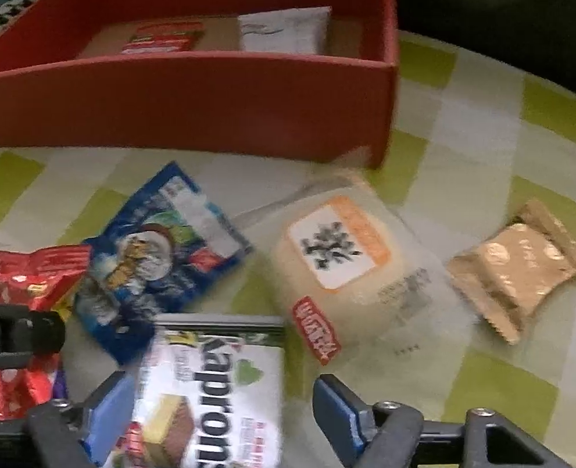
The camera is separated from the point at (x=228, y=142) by 0.238 meters.
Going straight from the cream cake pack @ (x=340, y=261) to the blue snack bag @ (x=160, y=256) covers 0.088 meters.
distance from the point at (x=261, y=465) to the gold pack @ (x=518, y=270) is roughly 0.145 meters
